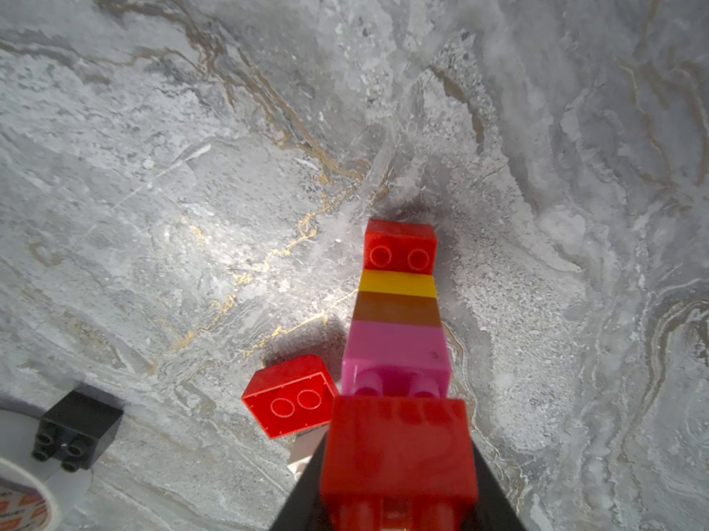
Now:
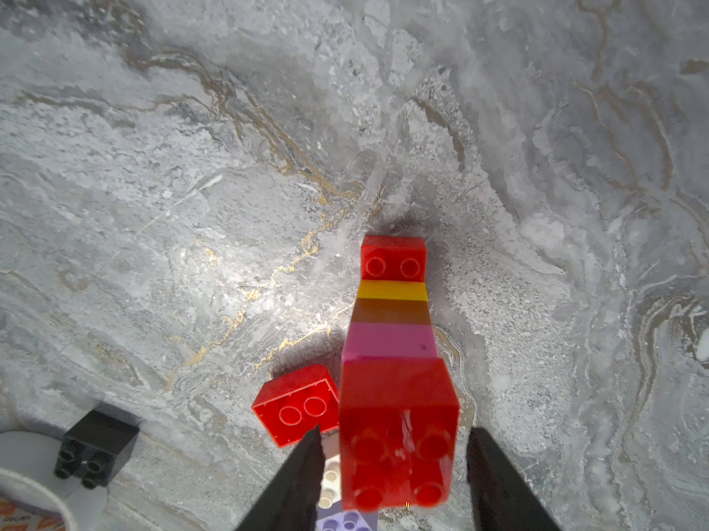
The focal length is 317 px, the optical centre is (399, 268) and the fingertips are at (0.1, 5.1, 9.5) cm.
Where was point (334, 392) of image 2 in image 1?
[330, 386]
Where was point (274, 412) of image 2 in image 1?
[266, 403]
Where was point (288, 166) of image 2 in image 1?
[286, 138]
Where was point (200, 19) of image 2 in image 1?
out of view
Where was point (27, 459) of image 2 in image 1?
[3, 438]
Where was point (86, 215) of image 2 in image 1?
[57, 183]
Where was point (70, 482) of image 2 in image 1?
[49, 465]
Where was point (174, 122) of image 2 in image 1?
[156, 80]
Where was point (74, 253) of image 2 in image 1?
[45, 225]
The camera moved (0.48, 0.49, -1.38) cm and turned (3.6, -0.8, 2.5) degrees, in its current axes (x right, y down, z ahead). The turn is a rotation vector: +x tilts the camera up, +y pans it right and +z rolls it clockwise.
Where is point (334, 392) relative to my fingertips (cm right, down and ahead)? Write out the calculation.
In image 1: (330, 386)
Lens distortion: small
Without the rotation = (330, 386) rotated by (-3.6, 0.8, -2.5) degrees = (339, 412)
Disparity in y = 412 - 392 = 20 px
Pixels from centre = 412 - 268 = 144 px
Depth = (focal length * move down - pixels from centre * move ahead) / disparity = (317 * 0.49 - 144 * (-1.38)) / 20 = (155.33 - (-198.72)) / 20 = 354.05 / 20 = 17.7 cm
Right of the camera ≈ -3.6 cm
Down from the camera ≈ 6.5 cm
From the fingertips = (right, down, depth) - fingertips = (-3.6, 6.5, 17.7) - (0.1, 5.1, 9.5) = (-3.7, 1.4, 8.2) cm
If I closed now, would that point be between the fingertips? no
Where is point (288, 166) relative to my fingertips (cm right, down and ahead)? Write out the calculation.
In image 1: (286, 138)
Lens distortion: small
Without the rotation = (286, 138) rotated by (-3.6, 0.8, -2.5) degrees = (288, 166)
Disparity in x = 288 - 288 = 0 px, too small to triangulate
Depth ≈ 15.6 cm
Right of the camera ≈ -5.4 cm
Down from the camera ≈ -4.7 cm
From the fingertips = (right, down, depth) - fingertips = (-5.4, -4.7, 15.6) - (0.1, 5.1, 9.5) = (-5.5, -9.8, 6.1) cm
If I closed now, would that point be between the fingertips? no
